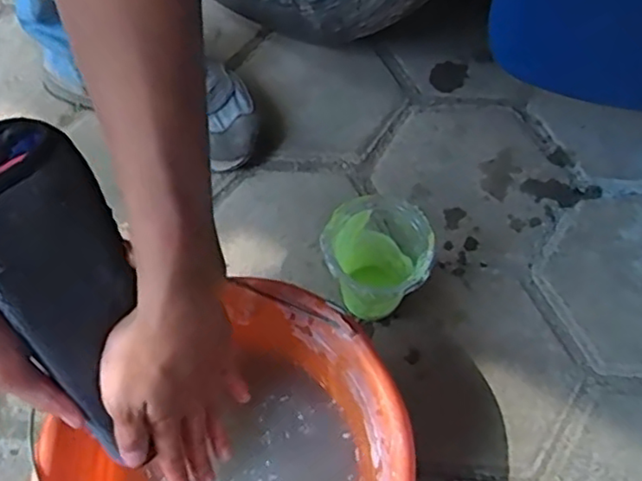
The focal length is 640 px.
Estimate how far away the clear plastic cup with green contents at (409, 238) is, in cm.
58.7
